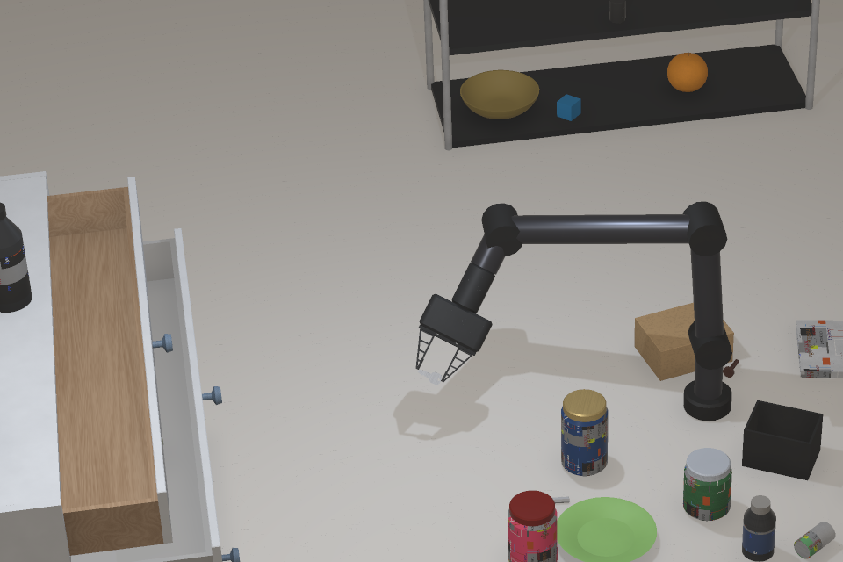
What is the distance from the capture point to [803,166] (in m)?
4.64

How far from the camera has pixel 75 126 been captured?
4851 millimetres

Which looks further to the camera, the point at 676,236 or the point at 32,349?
the point at 676,236

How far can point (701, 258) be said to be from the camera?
12.658 ft

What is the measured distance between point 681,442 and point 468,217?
0.75 meters

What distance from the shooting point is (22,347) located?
3.38 meters

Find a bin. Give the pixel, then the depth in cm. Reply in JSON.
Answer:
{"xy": [781, 440], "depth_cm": 387.9}

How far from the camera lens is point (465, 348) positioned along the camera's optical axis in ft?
12.99

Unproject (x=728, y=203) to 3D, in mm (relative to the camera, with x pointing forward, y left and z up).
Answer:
(4549, -573, 145)

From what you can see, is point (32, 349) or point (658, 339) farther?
point (658, 339)

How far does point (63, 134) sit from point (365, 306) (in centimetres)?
85.8

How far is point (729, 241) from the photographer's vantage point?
445.1 centimetres

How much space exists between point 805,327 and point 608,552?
664mm

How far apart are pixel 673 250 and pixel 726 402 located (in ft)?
1.59

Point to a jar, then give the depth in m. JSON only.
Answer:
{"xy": [707, 484], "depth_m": 3.788}

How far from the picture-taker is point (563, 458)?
3937 millimetres

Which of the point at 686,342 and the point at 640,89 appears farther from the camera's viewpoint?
the point at 640,89

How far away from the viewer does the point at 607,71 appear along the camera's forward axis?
4921 millimetres

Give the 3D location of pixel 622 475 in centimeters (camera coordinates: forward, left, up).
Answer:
(393.3, -32.4, -31.4)
